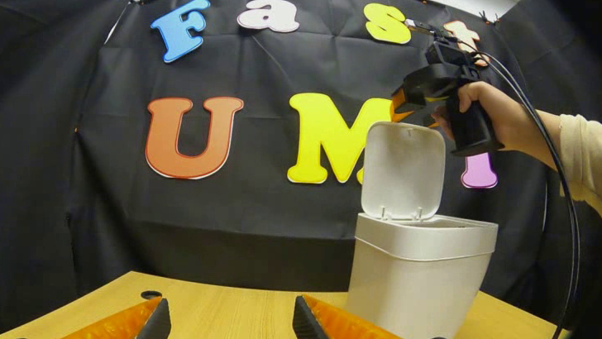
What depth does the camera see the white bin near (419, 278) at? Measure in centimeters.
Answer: 28.8 cm.
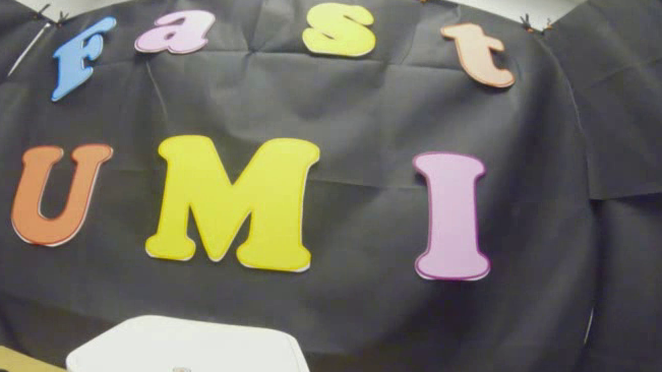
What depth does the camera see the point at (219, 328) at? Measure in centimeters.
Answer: 33.3 cm.
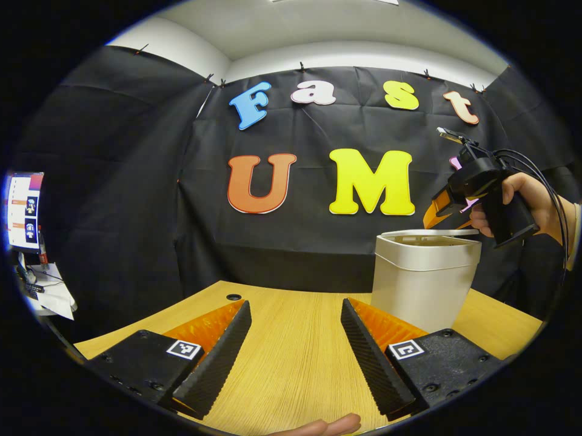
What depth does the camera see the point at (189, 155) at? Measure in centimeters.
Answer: 94.9 cm.
